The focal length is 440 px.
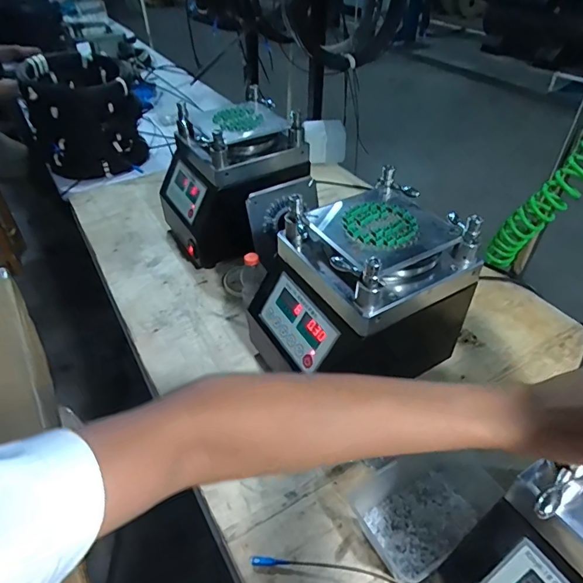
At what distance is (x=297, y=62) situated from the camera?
5.128ft

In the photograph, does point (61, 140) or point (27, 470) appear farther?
point (61, 140)

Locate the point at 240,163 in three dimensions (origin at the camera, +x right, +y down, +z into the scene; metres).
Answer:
(-0.100, -0.253, 0.877)

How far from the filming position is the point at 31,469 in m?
0.23

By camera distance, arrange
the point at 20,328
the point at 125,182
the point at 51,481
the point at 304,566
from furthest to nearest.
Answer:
the point at 125,182
the point at 20,328
the point at 304,566
the point at 51,481

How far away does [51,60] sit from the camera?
1418mm

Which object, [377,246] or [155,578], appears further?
[155,578]

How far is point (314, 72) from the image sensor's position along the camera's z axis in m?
1.34

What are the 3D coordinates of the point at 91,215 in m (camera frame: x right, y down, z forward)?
(-0.533, -0.202, 1.183)

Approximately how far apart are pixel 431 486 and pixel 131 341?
1.905 feet

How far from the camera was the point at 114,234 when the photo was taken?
1.11 metres

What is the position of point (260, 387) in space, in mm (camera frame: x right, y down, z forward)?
(-23, 71, 326)

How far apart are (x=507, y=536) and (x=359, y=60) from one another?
124.3cm

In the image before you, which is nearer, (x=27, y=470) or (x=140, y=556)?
(x=27, y=470)

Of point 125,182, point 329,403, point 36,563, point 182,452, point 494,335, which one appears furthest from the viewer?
point 125,182

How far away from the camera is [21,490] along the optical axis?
0.708 ft

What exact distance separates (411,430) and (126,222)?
1017mm

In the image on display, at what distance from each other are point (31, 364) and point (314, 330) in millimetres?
924

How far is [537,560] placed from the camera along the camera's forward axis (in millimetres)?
393

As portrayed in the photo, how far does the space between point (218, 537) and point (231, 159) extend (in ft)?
2.12

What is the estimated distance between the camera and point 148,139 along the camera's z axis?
1.48 metres

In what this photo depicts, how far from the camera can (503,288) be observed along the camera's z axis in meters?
0.91

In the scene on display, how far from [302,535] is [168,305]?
1.701ft
